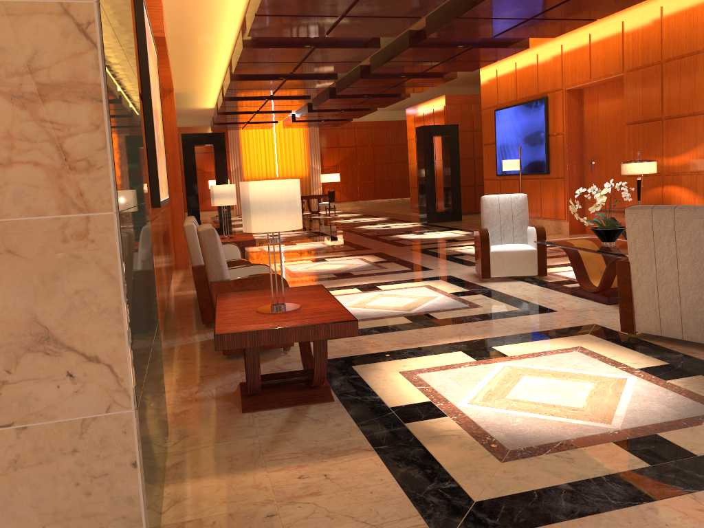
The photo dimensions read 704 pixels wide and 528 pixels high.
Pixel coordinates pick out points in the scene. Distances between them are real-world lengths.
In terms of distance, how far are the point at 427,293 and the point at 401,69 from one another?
254 inches

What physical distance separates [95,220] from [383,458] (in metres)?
1.67

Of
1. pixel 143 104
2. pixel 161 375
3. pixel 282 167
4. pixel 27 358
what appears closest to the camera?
pixel 27 358

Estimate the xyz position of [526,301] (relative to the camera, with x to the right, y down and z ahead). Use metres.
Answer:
(1.66, 0.59, 5.80)

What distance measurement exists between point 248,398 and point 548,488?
175 cm

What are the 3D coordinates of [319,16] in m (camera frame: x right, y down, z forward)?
(-0.41, -2.78, 7.60)

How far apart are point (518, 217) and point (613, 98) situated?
14.5ft

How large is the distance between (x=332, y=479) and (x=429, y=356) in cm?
178

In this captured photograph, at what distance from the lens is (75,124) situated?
5.68 ft

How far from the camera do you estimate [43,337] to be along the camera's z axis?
1.76 m

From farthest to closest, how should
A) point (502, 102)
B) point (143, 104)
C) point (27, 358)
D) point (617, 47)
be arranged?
point (502, 102) → point (617, 47) → point (143, 104) → point (27, 358)

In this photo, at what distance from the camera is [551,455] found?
2668 millimetres

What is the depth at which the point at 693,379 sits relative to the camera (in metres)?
3.49

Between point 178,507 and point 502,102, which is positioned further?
point 502,102

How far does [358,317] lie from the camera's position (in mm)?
5533

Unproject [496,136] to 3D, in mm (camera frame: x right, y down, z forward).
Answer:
(3166, -2268, 13390)

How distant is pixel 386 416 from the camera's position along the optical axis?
3200 mm

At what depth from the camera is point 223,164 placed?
46.7 ft

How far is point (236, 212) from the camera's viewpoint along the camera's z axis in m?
25.7

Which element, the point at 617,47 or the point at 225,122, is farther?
the point at 225,122

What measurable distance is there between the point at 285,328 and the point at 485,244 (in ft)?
14.0

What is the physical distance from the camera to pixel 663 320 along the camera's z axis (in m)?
4.17

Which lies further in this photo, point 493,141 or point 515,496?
point 493,141
